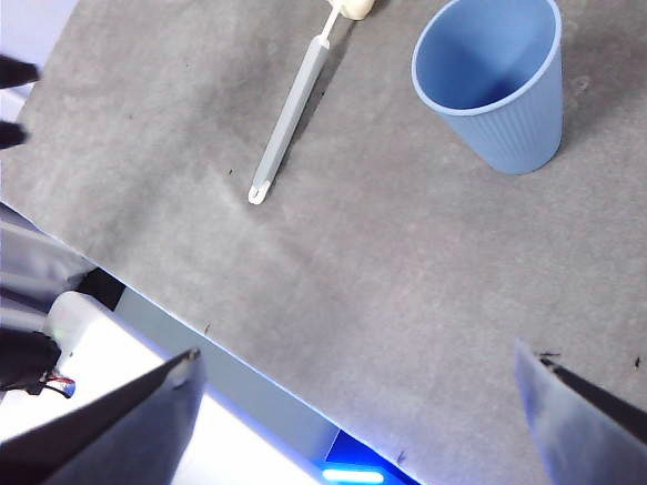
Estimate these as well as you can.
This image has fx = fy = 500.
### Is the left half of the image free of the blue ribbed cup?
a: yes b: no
a

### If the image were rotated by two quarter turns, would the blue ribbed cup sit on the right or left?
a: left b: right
a

